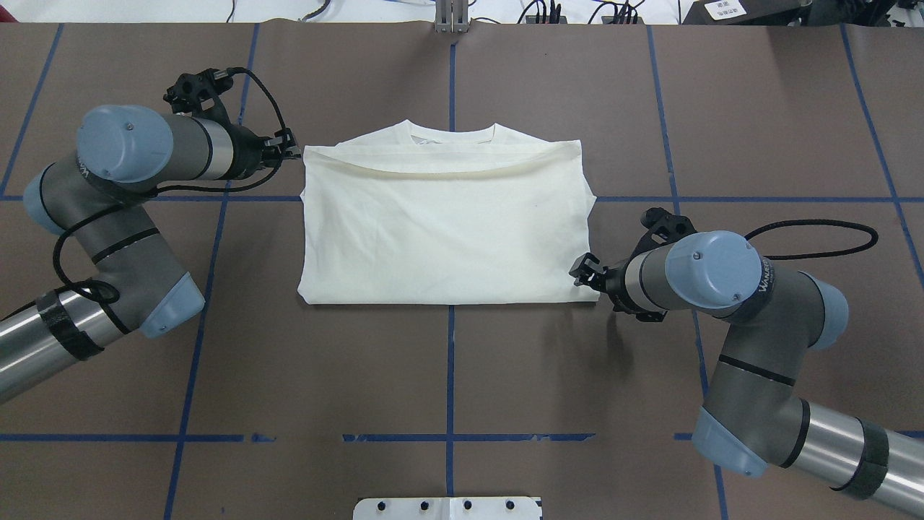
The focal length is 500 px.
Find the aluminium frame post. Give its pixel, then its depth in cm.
(451, 16), 99.1 cm
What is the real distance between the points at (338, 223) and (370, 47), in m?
0.406
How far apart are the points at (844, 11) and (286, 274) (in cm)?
133.3
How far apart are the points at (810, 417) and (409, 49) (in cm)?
90.2
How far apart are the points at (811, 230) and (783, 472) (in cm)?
41.6
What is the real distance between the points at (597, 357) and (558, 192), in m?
0.290
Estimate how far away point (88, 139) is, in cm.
49.5
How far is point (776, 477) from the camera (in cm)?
74.4
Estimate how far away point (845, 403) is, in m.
0.787
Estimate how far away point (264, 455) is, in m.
0.743
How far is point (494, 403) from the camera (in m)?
0.775
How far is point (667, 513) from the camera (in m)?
0.724
